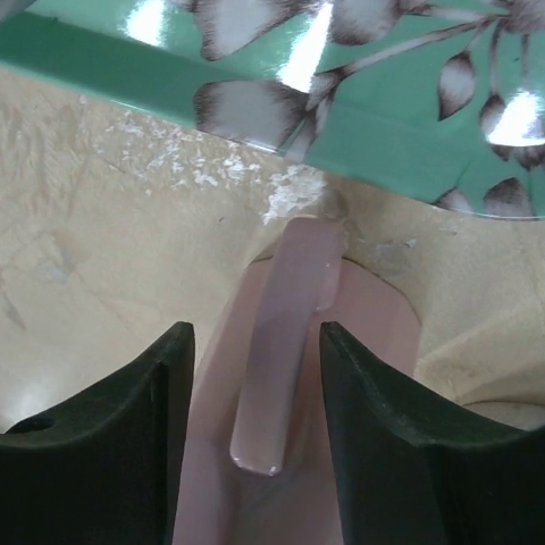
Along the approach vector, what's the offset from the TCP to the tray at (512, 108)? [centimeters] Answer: 3.0 cm.
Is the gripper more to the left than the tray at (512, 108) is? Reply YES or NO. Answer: YES.
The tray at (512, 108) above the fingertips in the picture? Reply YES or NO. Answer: YES.
